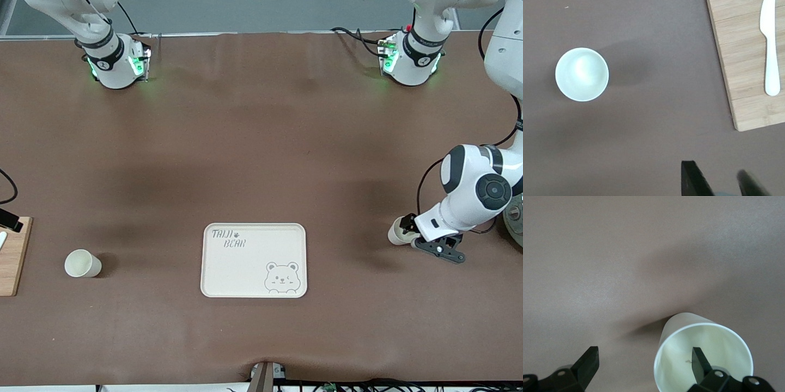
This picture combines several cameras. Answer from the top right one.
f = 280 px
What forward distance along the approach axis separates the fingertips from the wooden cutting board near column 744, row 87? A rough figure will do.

approximately 27 cm

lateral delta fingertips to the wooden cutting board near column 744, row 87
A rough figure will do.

22 cm to the right

